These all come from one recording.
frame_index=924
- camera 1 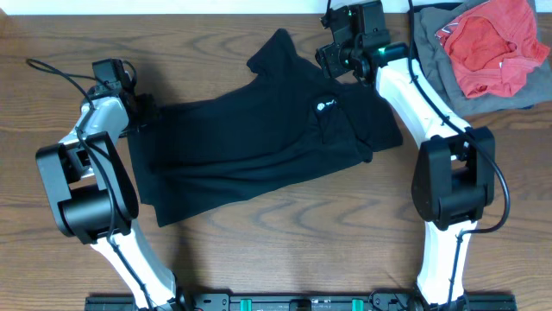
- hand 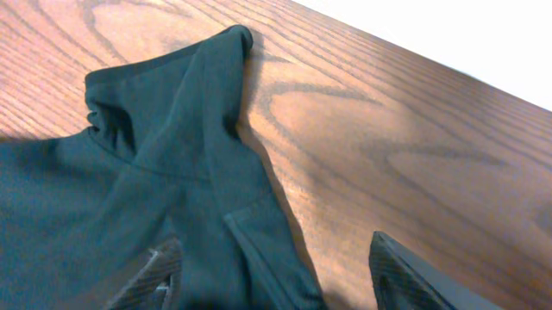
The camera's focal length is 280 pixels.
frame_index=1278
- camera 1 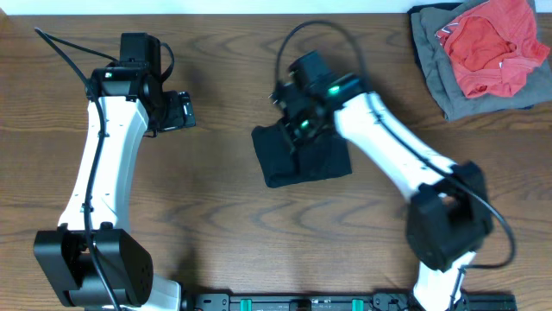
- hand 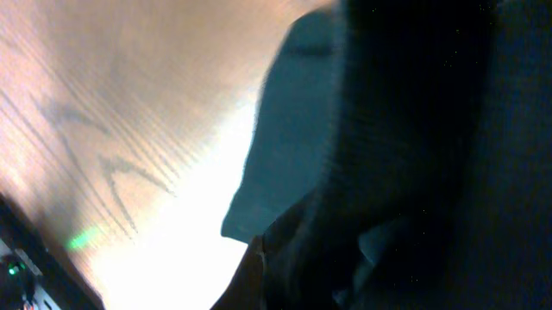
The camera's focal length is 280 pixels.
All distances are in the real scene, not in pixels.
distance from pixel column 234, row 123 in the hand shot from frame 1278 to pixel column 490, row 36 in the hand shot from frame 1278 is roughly 162 mm
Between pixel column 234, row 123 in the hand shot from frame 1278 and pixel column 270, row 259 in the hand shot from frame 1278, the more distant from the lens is pixel column 234, row 123 in the hand shot from frame 1278.
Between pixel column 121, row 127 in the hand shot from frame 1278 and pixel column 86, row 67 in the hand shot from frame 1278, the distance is 69 mm.
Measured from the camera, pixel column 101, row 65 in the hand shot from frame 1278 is 258 mm away.
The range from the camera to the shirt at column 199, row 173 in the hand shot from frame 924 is 226 mm.
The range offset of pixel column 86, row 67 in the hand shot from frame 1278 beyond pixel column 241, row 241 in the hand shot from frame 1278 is 38 mm.
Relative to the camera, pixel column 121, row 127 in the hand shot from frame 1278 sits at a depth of 261 mm.
